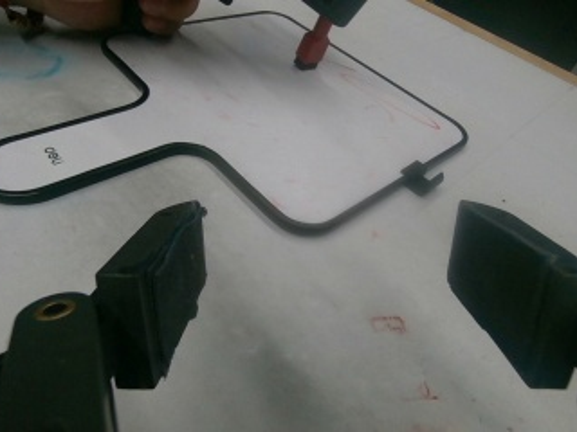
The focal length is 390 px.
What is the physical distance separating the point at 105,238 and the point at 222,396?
0.079m

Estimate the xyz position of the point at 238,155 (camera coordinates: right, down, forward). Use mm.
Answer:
(-25, -31, 199)

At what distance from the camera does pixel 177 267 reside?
8.2 cm

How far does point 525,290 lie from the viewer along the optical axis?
0.242 ft

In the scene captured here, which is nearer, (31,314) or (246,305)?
(31,314)

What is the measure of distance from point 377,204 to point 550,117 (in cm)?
20.5

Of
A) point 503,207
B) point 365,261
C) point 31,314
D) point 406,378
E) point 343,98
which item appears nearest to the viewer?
point 31,314

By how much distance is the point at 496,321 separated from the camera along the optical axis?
82mm

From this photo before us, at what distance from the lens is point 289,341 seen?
14.2 centimetres

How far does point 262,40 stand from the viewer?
11.62 inches

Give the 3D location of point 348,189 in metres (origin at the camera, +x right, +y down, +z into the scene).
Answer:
(0.030, -0.013, 0.196)

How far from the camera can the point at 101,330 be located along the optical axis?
0.212ft

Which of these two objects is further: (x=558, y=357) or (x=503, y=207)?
(x=503, y=207)

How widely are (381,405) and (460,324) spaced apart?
0.052 meters

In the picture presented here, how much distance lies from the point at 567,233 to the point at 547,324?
178 millimetres

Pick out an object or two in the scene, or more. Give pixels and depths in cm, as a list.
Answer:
- whiteboard [276, 135]: 21.7 cm

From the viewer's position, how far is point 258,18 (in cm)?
32.3

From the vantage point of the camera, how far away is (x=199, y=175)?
7.52 inches
